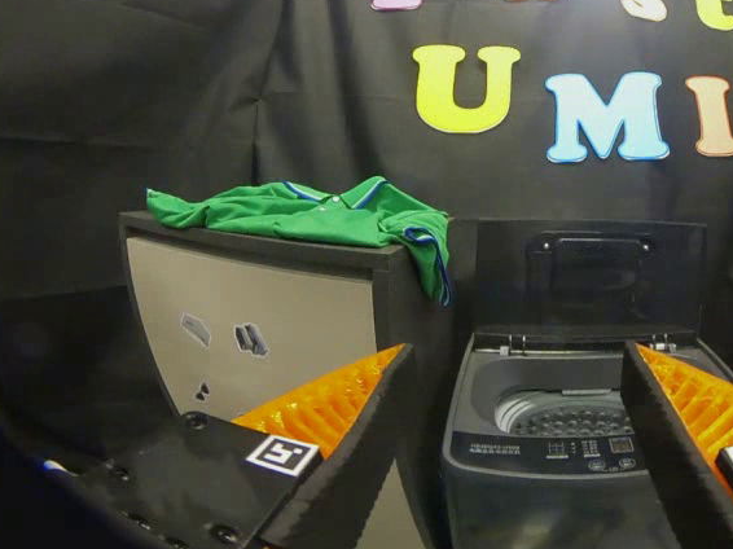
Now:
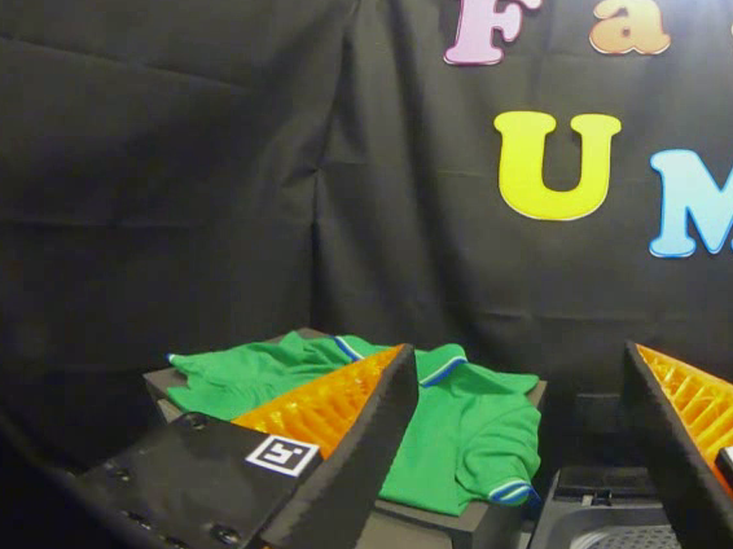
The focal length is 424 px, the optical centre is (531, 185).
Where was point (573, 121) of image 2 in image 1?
[479, 51]
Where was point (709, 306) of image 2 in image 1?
[601, 203]
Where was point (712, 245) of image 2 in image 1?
[601, 151]
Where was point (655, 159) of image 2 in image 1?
[550, 82]
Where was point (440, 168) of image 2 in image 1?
[366, 93]
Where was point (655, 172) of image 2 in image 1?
[550, 92]
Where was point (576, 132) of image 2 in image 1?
[482, 61]
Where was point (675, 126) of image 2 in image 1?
[567, 56]
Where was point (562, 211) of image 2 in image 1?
[470, 125]
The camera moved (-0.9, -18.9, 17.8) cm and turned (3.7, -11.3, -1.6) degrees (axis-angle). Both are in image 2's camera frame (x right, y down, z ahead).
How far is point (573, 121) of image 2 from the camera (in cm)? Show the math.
Same point in image 1: (479, 51)
Lens distortion: too large to triangulate
Estimated depth ≈ 107.2 cm
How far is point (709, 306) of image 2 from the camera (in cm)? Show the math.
Same point in image 1: (601, 203)
Lens distortion: too large to triangulate
Estimated depth ≈ 92.6 cm
